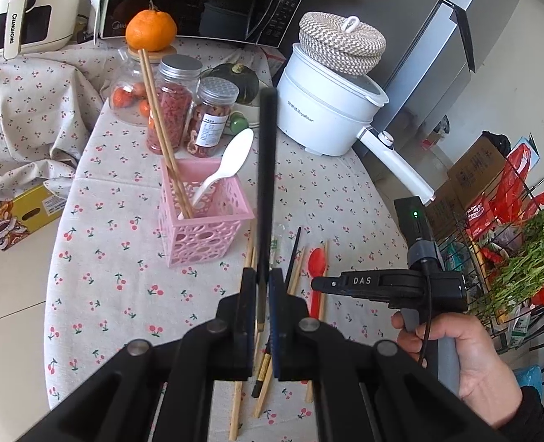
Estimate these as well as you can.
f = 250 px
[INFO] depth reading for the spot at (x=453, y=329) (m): 0.16
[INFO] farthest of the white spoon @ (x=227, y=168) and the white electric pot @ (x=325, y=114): white electric pot
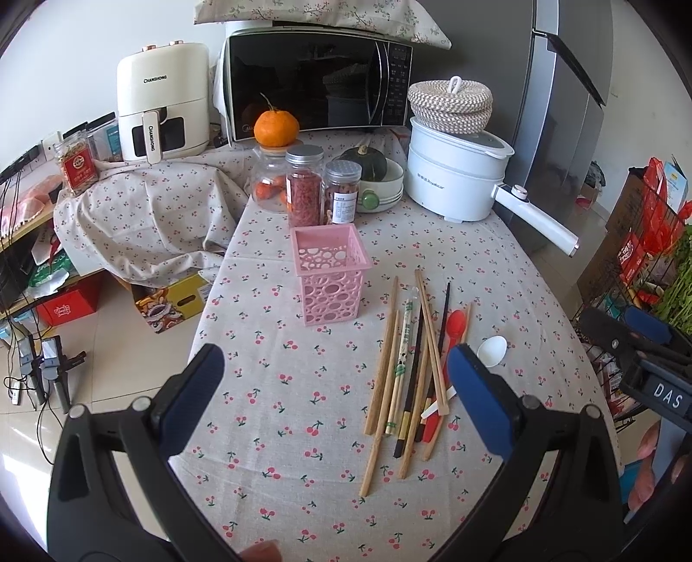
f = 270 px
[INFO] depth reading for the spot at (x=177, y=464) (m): 0.18
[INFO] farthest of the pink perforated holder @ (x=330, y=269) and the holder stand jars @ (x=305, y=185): holder stand jars
